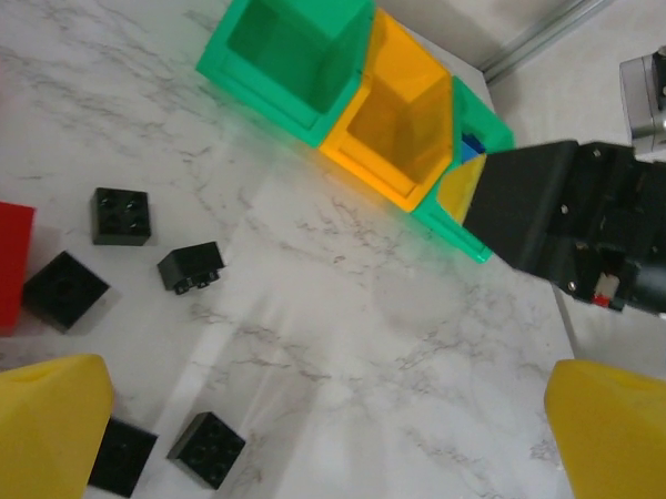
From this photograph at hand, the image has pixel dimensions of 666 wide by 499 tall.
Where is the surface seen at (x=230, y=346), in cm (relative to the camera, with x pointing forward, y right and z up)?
(30.3, -7.2, -6.8)

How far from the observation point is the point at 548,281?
0.186 m

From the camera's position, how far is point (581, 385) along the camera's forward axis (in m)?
0.088

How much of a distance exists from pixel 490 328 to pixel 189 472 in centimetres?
37.9

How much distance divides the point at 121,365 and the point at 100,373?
0.189 metres

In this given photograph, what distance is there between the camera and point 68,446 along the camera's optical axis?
7.8 cm

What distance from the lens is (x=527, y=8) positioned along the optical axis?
2.297 ft

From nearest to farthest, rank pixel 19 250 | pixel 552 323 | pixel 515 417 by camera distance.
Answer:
pixel 19 250 < pixel 515 417 < pixel 552 323

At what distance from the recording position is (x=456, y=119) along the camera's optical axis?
0.467 metres

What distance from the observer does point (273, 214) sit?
0.368 meters

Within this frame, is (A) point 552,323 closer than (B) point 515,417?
No

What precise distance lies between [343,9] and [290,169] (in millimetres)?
192

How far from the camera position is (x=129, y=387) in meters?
0.254

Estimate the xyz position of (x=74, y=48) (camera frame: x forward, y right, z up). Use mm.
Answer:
(305, -186, 145)

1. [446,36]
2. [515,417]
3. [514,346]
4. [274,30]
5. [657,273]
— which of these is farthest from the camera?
[446,36]

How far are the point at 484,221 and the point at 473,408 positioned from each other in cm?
31.0

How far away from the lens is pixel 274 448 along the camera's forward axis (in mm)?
298

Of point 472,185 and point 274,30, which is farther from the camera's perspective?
point 274,30

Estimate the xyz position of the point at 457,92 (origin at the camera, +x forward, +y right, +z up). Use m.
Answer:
(0.496, 0.143, 0.180)

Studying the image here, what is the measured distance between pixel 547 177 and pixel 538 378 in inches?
17.39

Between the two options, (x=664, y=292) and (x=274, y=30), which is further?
(x=274, y=30)

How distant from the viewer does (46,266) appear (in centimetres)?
22.6
